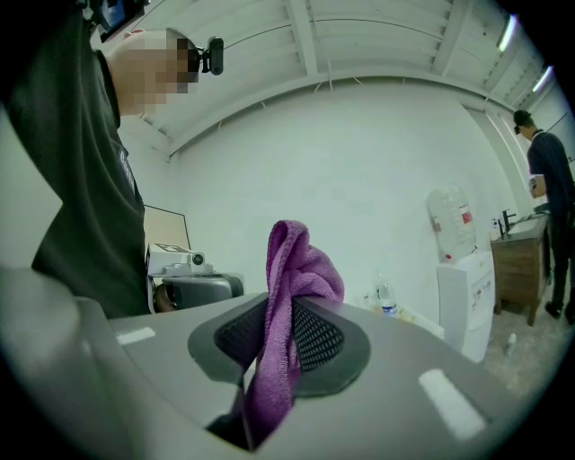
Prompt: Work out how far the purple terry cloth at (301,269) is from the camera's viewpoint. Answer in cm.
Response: 10 centimeters

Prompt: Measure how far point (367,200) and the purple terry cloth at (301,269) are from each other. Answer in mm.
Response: 920 millimeters

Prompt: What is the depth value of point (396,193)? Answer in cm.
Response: 77 centimeters

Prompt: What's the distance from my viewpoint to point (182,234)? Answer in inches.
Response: 45 inches

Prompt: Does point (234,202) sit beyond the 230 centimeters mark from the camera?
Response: no

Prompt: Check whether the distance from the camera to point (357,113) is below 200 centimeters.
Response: yes

